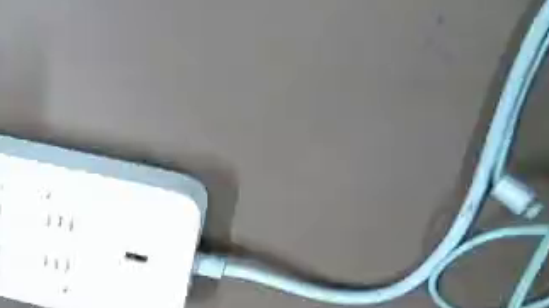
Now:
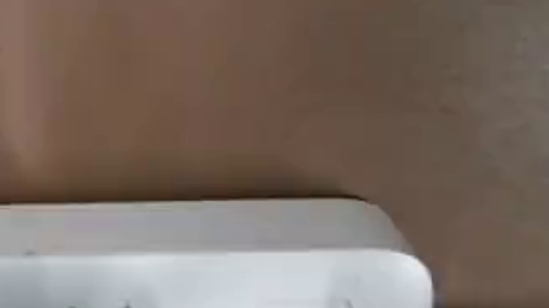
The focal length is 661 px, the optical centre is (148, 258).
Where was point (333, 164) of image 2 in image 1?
[182, 158]
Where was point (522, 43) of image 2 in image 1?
[267, 123]
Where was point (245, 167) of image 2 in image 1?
[143, 151]
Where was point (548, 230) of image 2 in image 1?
[282, 214]
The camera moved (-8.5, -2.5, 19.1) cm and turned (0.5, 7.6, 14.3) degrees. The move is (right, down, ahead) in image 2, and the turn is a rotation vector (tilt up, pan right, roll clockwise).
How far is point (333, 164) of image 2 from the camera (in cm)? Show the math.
Same point in image 1: (182, 158)
Lens distortion: small
Without the rotation = (182, 158) rotated by (-0.5, -7.6, -14.3) degrees = (70, 169)
Parallax in x = 70 − 333 = -263 px
Pixels from centre = 70 − 148 = -78 px
Depth = (focal length × move right − pixels from centre × move ahead) / parallax = (661 × (-8.5) − (-78) × 19.1) / (-263) = (-5618.5 − (-1489.8)) / (-263) = -4128.7 / (-263) = 15.7 cm
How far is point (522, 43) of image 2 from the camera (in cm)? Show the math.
Same point in image 1: (267, 123)
Lens distortion: small
Without the rotation = (267, 123) rotated by (-0.5, -7.6, -14.3) degrees = (143, 116)
Parallax in x = 143 − 522 = -379 px
Pixels from centre = 143 − 148 = -5 px
Depth = (focal length × move right − pixels from centre × move ahead) / parallax = (661 × (-8.5) − (-5) × 19.1) / (-379) = (-5618.5 − (-95.5)) / (-379) = -5523 / (-379) = 14.6 cm
